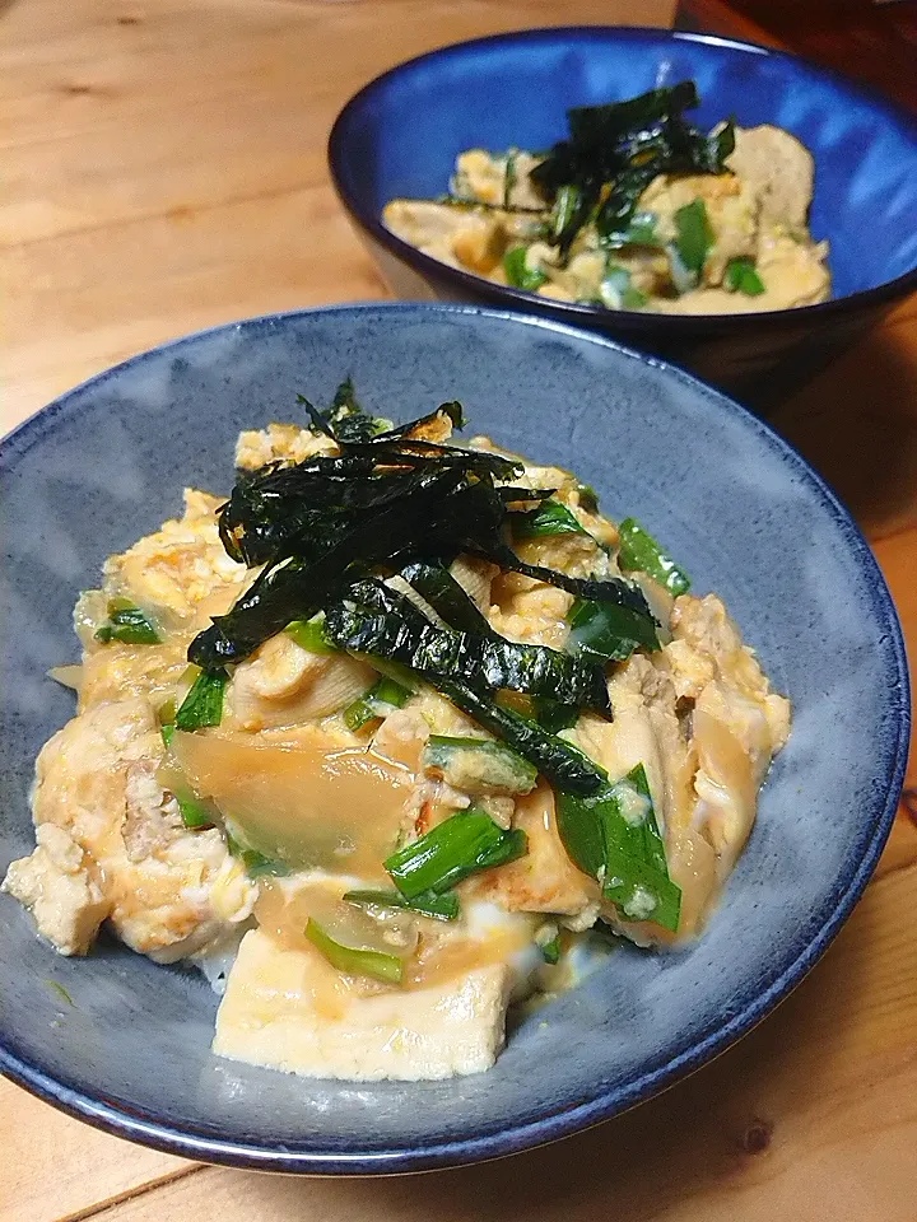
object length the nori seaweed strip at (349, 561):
2.5 in
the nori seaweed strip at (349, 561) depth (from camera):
11.7 in
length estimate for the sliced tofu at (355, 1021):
2.0 in
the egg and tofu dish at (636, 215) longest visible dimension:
4.6 in
